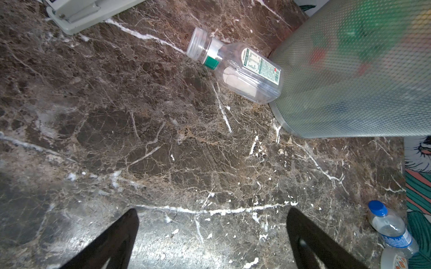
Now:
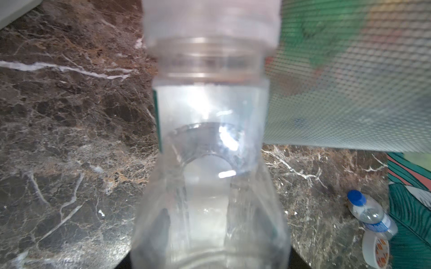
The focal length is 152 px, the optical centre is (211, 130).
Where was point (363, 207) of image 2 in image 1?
[384, 218]
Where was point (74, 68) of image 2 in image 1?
[169, 43]
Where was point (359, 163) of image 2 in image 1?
[379, 180]
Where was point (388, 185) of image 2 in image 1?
[406, 212]
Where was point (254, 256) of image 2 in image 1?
moved
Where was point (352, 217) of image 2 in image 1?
[372, 230]
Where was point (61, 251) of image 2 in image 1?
[141, 178]
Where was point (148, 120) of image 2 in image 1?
[212, 94]
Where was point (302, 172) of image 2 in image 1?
[327, 172]
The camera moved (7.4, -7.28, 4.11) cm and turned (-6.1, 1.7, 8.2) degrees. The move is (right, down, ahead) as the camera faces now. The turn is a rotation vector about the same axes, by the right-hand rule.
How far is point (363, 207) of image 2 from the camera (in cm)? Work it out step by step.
In image 1: (384, 218)
Lens distortion: small, but non-square pixels can throw off triangulation
Depth by eye ≈ 36.2 cm
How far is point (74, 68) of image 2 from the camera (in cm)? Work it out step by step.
In image 1: (169, 43)
Lens distortion: small, but non-square pixels can throw off triangulation
Depth by eye ≈ 18.6 cm
